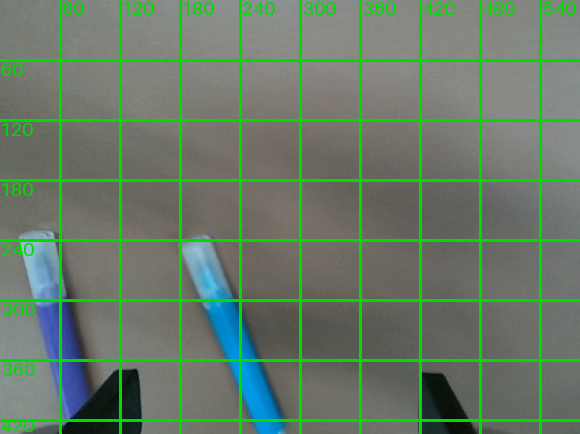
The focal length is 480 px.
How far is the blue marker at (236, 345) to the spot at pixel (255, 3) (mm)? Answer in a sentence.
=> Going straight from the blue marker at (236, 345) to the spot at pixel (255, 3) covers 166 mm.
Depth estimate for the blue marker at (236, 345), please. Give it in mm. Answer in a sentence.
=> In camera coordinates, the blue marker at (236, 345) has a depth of 252 mm.
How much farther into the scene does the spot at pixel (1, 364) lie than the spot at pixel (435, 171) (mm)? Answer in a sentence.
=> Relative to the camera, the spot at pixel (1, 364) is deeper than the spot at pixel (435, 171) by 59 mm.
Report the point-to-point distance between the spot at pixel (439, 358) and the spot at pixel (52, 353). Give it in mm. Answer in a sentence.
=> The distance from the spot at pixel (439, 358) to the spot at pixel (52, 353) is 209 mm.
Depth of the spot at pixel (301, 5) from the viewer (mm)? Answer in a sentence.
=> The distance from the camera to the spot at pixel (301, 5) is 197 mm.
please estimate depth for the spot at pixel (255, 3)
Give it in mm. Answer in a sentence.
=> The range from the camera to the spot at pixel (255, 3) is 197 mm.
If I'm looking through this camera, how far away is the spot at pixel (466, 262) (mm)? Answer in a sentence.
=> As far as I can tell, the spot at pixel (466, 262) is 236 mm from the camera.
